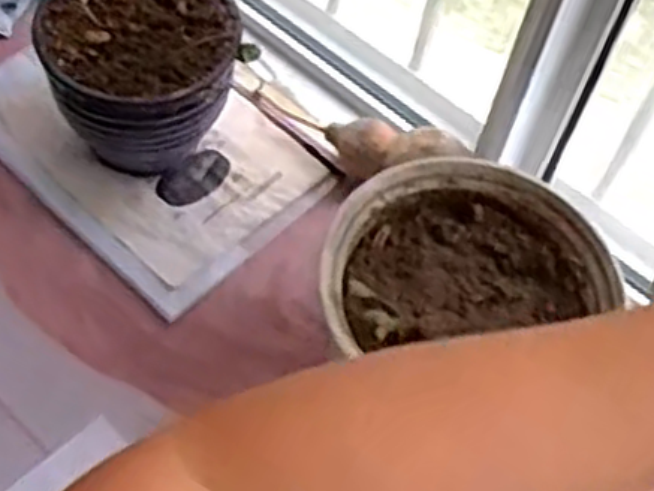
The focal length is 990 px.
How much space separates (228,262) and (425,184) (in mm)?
235

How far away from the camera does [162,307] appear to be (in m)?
0.890

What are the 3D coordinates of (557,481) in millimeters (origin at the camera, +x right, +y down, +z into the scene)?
(70, 71, 309)

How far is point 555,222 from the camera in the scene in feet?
2.653

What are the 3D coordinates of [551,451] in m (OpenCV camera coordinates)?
(0.067, 0.062, 0.306)

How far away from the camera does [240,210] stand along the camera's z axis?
0.971 metres

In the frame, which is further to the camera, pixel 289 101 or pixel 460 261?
pixel 289 101

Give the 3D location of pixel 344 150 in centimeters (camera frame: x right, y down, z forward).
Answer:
(1.7, -9.3, 97.0)

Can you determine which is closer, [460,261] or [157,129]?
[460,261]

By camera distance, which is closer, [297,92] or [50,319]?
[50,319]

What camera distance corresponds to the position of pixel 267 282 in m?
0.945

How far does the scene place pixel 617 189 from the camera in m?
0.980

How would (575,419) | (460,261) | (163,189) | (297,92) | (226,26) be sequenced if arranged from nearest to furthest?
(575,419), (460,261), (226,26), (163,189), (297,92)

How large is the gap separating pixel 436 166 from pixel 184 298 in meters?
0.266

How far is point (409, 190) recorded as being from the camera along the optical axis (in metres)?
0.785

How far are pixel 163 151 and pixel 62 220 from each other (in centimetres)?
11.7

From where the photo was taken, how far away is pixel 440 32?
41.27 inches

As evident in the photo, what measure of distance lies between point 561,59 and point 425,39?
0.283 m

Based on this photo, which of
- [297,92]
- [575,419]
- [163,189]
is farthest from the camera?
[297,92]

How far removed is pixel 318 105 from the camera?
1.075 metres

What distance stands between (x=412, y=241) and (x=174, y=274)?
0.792ft

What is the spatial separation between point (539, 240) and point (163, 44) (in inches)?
14.40

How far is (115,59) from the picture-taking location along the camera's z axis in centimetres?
85.9
